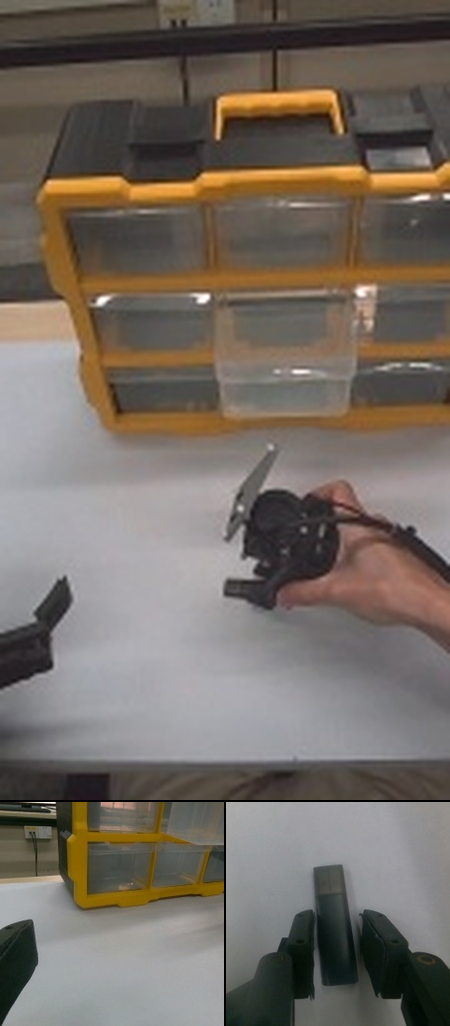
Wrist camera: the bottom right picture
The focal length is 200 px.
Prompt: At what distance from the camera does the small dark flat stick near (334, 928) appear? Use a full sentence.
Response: From where the picture was taken, the small dark flat stick near (334, 928) is about 8.9 centimeters away.

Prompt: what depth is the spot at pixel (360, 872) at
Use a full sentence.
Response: Measured from the camera, the spot at pixel (360, 872) is 11.5 centimeters away.

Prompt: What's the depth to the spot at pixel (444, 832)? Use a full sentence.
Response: The camera is separated from the spot at pixel (444, 832) by 11.8 centimeters.

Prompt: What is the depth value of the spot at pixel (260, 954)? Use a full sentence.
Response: The spot at pixel (260, 954) appears at a camera distance of 11.0 centimeters.

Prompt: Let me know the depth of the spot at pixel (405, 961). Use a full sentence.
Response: The camera is separated from the spot at pixel (405, 961) by 6.9 centimeters.

